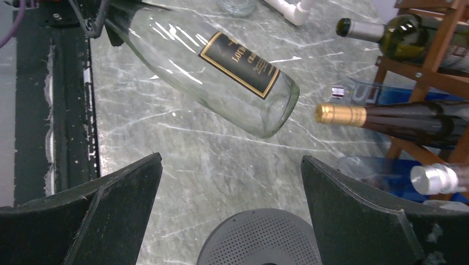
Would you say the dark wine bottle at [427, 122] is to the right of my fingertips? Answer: yes
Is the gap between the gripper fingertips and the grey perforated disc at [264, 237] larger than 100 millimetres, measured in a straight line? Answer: yes
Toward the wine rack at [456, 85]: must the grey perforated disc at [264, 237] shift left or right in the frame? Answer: right
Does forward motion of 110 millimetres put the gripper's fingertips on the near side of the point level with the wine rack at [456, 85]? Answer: yes
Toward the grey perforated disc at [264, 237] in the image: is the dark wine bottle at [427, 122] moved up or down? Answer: down
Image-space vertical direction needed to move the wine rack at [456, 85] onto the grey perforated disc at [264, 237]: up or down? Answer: down
